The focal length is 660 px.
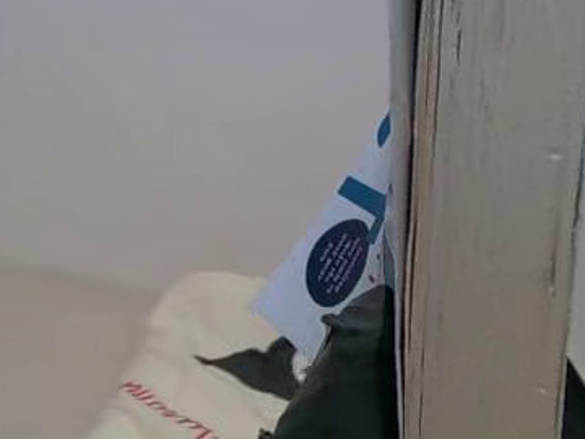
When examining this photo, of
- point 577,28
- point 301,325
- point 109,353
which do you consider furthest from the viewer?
point 109,353

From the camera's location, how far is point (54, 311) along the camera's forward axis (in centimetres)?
90.8

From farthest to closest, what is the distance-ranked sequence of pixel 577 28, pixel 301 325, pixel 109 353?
pixel 109 353, pixel 301 325, pixel 577 28

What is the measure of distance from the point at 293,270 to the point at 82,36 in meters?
0.74

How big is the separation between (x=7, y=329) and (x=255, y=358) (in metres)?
0.32

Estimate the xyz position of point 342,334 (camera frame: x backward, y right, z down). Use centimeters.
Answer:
(-8.4, 0.6, 1.5)

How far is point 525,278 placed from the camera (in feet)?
0.19

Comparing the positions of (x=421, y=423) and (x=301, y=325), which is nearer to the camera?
(x=421, y=423)

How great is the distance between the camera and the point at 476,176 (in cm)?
6.0

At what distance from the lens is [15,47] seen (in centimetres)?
88.4

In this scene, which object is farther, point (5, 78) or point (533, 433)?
point (5, 78)

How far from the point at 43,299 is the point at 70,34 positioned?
0.35m

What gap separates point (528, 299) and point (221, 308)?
31.56 inches

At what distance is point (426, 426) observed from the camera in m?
0.06

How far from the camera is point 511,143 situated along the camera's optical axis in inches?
2.33

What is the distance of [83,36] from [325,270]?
0.75m

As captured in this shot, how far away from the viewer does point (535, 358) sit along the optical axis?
0.06 metres

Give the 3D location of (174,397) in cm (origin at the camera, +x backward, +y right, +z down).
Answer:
(-70.1, -12.2, 18.7)

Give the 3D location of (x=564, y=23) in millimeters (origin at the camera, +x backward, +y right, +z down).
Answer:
(-57, 24, -18)

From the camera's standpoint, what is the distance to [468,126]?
2.39 inches

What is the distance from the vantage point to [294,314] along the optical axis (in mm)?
216

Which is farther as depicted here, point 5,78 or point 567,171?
point 5,78

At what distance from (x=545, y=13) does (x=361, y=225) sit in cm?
15.1
